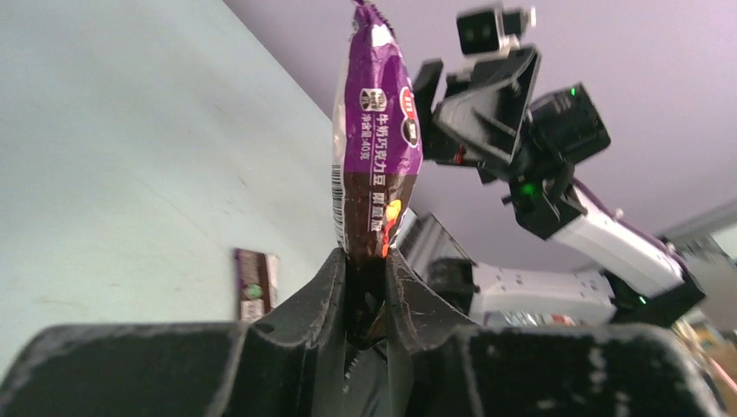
Q: camera to the point at [343, 175] distance pls
Report lengths in centimetres. Leave out the unit.
A: 12.3
Q: Measure the straight-line distance from the point at [461, 194] to the point at [514, 293]. Report lengths in centimetres. Leave out the unit.
A: 35.0
Q: Please report the distance between the lens and the point at [168, 190]. Report lengths in centimetres. Leave out the unit.
A: 48.0
Q: The point at [514, 293]: less than 22cm from camera? (Y/N)
A: N
Q: Along the viewing direction, how far away is the point at [189, 264]? Report lengths in centimetres. Leave out the unit.
A: 44.7
